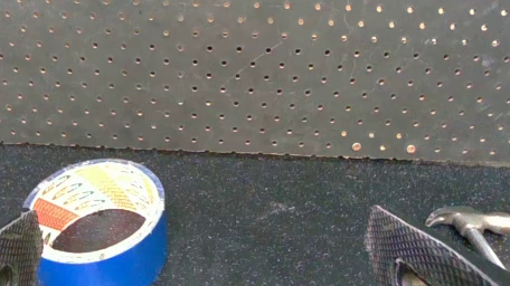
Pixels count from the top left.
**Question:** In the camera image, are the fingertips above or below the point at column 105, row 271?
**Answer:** Above

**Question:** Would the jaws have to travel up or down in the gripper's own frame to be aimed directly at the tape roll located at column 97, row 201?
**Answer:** Down

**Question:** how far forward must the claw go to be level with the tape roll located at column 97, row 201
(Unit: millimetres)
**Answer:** Approximately 141 mm

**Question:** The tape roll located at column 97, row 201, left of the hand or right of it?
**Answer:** Left

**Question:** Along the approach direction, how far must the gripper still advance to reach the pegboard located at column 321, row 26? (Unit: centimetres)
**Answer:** Approximately 23.6 cm

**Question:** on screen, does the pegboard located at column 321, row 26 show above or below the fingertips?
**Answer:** Above

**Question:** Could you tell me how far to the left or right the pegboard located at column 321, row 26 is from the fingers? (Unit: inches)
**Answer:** 3.8 in right

